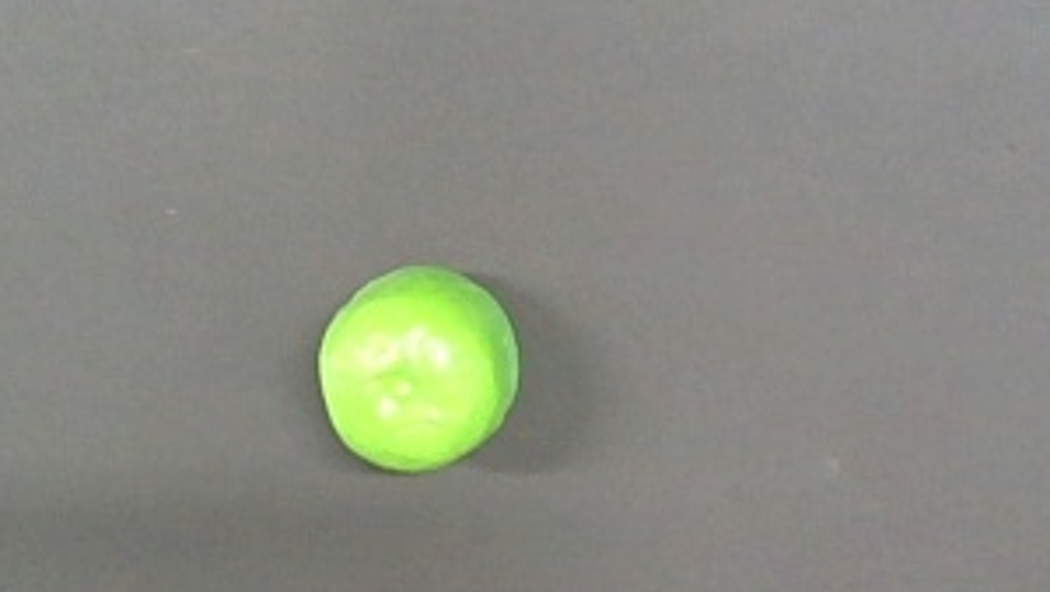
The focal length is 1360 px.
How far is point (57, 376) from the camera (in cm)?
56.8
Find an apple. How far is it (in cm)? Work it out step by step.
Position in the image: (421, 369)
Endpoints: (325, 415), (510, 323)
Span in pixels = √((510 - 325)² + (415 - 323)²) = 207 px
Real span ≈ 7.9 cm
Depth = focal length × real span / span in pixels = 1360 × 7.9 / 207 = 51.9 cm
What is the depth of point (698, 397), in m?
0.57
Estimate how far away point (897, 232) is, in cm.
54.7
